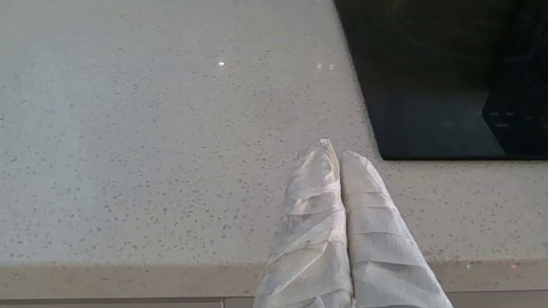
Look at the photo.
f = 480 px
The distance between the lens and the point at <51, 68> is 50.1 cm.
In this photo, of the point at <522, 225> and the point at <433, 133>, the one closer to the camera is the point at <522, 225>.
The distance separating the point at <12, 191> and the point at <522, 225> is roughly 39.0 cm.
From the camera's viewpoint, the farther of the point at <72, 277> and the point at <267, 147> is the point at <267, 147>.
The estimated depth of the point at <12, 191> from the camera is 36.7 cm.
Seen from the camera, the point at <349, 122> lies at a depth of 44.3 cm.
